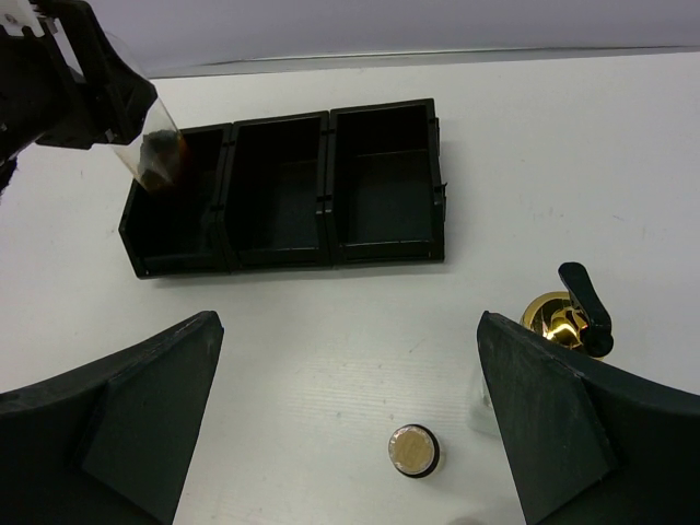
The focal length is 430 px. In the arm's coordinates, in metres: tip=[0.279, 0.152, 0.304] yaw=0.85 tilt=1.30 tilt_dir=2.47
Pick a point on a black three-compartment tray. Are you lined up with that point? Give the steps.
Black three-compartment tray: at (341, 186)
Spot straight below the gripper: (409, 413)
Offset right in the picture ≈ -0.059 m
Offset up in the picture ≈ 0.244 m
Picture right, in the arm's axes = (cos(yaw), sin(yaw)) = (cos(0.85), sin(0.85)) = (0.660, 0.751)
Picture up, in the arm's axes = (-sin(yaw), cos(yaw)) = (-0.751, 0.660)
Move = offset right × picture right + offset up × picture up = -0.059 × (0.660, 0.751) + 0.244 × (-0.751, 0.660) = (-0.222, 0.117) m
Target = tip + move = (0.279, 0.152) + (-0.222, 0.117) = (0.057, 0.269) m
Distance to move = √((-0.222)² + 0.117²) = 0.251 m
Lined up (within 0.02 m)? 0.251 ≥ 0.02, so no
